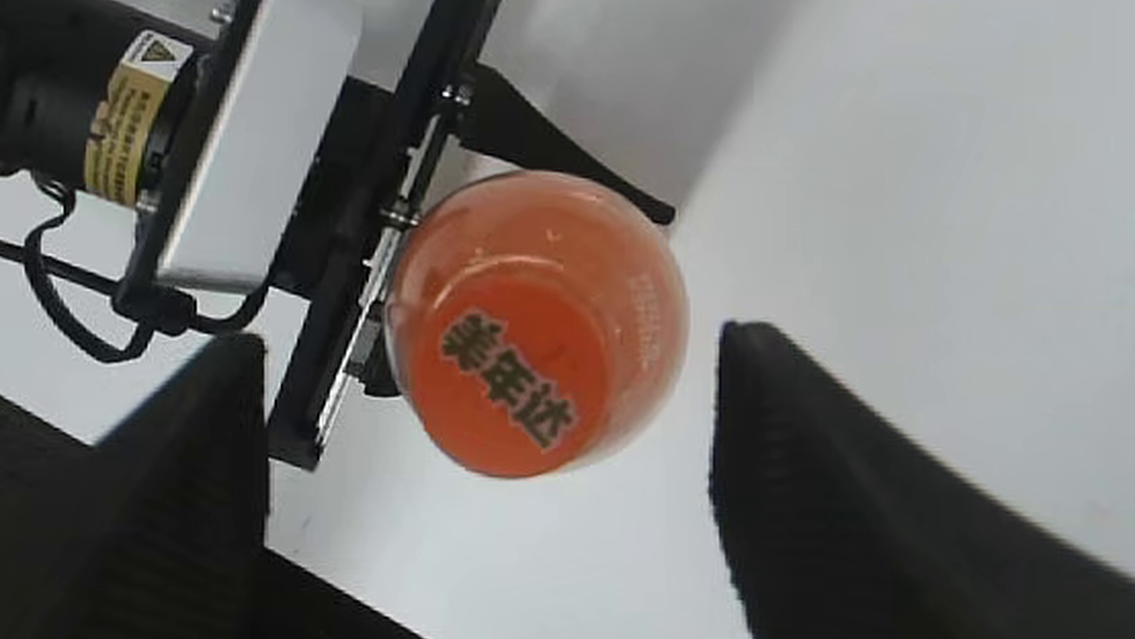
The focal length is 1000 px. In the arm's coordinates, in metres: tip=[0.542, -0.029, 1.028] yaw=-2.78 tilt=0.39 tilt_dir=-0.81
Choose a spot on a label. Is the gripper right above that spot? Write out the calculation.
Label: at (154, 58)
Going straight down, the gripper lands at: (513, 363)
Offset right in the picture ~ -0.114 m
Offset up in the picture ~ 0.052 m
Picture right, in the arm's axes = (cos(yaw), sin(yaw)) = (cos(-2.78), sin(-2.78)) = (-0.935, -0.354)
Picture up, in the arm's axes = (-sin(yaw), cos(yaw)) = (0.354, -0.935)
Move = offset right * picture right + offset up * picture up = -0.114 * (-0.935, -0.354) + 0.052 * (0.354, -0.935) = (0.125, -0.008) m
New position = tip + move = (0.542, -0.029) + (0.125, -0.008) = (0.667, -0.037) m
Length of the move = sqrt(0.125**2 + (-0.008)**2) = 0.125 m
Lined up (within 0.02 m)? 0.125 >= 0.02, so no
